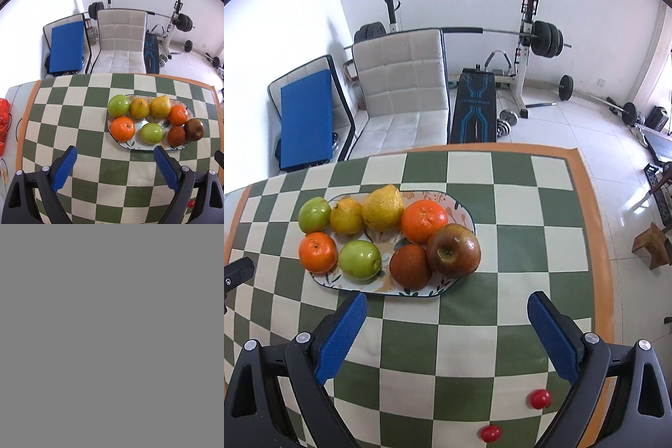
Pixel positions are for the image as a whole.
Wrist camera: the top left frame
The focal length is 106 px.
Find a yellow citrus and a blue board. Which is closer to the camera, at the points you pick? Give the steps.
Yellow citrus: pixel (139, 108), depth ≈ 25.4 cm
Blue board: pixel (66, 47), depth ≈ 63.4 cm
Depths: 25.4 < 63.4
Closer: yellow citrus
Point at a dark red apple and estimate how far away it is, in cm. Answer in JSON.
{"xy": [193, 129], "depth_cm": 21.3}
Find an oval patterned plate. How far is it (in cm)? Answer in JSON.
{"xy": [150, 147], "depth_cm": 25.6}
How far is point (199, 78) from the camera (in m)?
1.227
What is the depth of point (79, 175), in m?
0.258
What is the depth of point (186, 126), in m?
0.237
